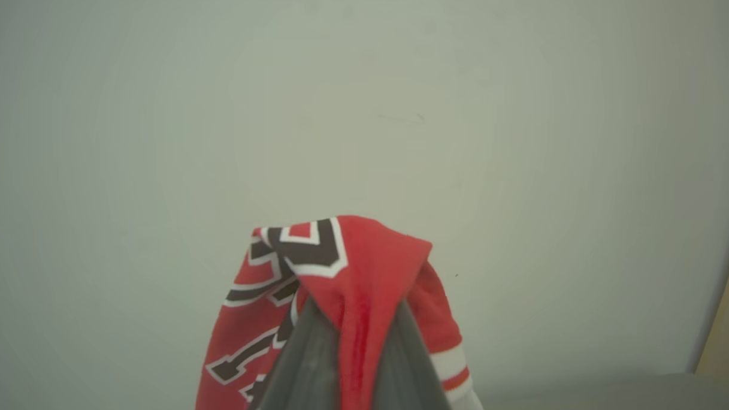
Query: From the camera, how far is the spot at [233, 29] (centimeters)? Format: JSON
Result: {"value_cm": 42.0}
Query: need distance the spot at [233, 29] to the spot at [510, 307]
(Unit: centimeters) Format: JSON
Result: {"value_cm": 65.8}
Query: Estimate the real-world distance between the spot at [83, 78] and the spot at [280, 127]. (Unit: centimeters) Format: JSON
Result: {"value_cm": 27.6}
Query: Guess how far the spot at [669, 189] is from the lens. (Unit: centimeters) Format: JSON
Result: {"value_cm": 52.4}
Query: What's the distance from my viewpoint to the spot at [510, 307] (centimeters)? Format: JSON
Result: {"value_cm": 54.2}
